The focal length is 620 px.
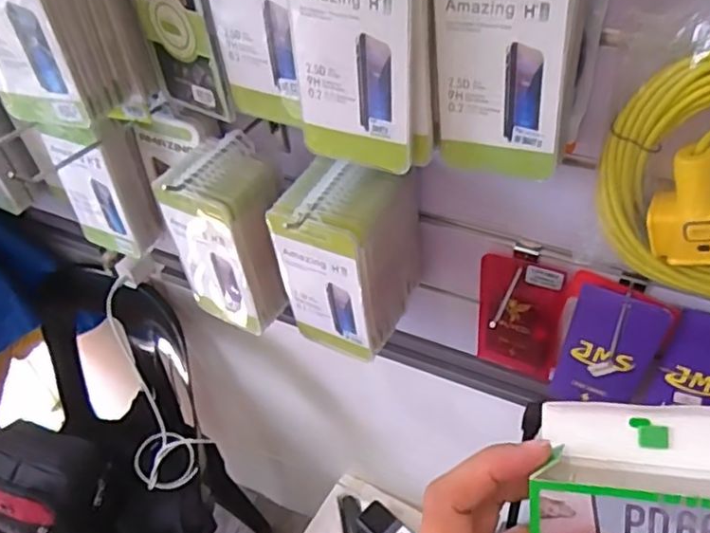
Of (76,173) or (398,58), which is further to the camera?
(76,173)

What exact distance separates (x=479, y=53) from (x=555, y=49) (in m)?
0.051

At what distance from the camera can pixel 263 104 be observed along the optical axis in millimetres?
643

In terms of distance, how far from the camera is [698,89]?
385 millimetres

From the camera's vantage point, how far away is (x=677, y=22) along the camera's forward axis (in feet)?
1.250

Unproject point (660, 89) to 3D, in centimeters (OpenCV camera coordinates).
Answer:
(20.1, -11.6, 39.8)

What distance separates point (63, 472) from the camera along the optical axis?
973 mm

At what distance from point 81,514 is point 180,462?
0.161 m

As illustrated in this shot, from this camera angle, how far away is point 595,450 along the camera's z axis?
0.248 metres

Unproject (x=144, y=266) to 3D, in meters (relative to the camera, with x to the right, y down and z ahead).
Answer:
(-0.313, 0.003, 0.962)

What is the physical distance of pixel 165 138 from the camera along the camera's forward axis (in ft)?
2.182

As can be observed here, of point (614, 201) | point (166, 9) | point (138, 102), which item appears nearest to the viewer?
point (614, 201)

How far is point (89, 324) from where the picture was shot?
116.9 centimetres

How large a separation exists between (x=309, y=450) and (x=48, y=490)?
547 mm

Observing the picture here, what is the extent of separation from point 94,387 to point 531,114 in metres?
1.072

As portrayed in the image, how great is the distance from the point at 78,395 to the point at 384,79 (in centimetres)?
102.8

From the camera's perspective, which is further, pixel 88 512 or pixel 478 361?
pixel 88 512

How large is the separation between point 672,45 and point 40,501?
1.041m

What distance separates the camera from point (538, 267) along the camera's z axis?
1.883 feet

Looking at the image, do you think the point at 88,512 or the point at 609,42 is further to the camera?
the point at 88,512

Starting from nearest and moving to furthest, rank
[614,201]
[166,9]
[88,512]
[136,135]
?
[614,201] → [166,9] → [136,135] → [88,512]

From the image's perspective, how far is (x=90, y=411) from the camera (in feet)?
4.082

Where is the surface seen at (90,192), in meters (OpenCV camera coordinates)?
(-0.284, -0.079, 0.705)
